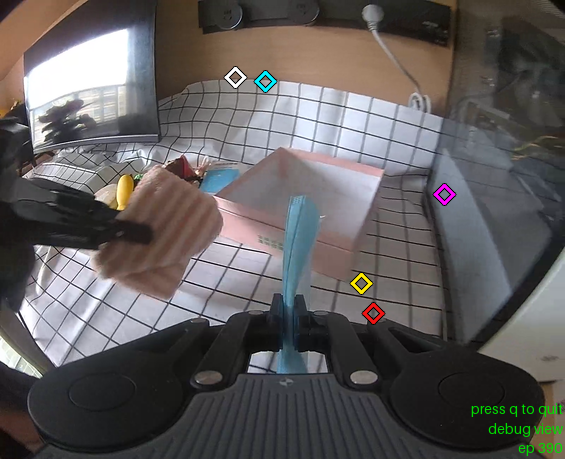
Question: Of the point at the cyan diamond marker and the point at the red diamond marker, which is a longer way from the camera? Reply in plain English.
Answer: It would be the point at the cyan diamond marker.

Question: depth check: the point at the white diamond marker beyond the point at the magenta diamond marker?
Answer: yes

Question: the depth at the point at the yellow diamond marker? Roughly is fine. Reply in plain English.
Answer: 12 inches or so.

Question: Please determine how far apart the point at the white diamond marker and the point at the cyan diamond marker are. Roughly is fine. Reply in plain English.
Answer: Around 3 inches, point to point.

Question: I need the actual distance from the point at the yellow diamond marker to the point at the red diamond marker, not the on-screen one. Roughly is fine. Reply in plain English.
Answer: Best guess: 2 inches.

